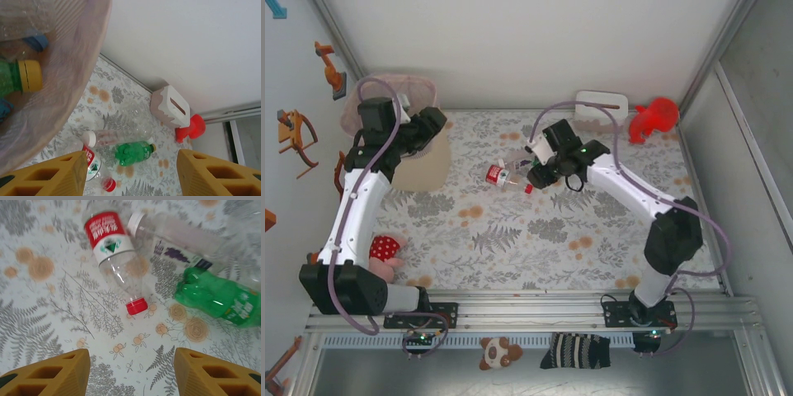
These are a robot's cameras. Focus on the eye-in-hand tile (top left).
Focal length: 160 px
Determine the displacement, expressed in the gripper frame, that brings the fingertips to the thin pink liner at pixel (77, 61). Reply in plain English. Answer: The move that takes the tool tip to the thin pink liner at pixel (77, 61), in its own frame, is 4.0 cm left, 4.5 cm up and 4.9 cm forward.
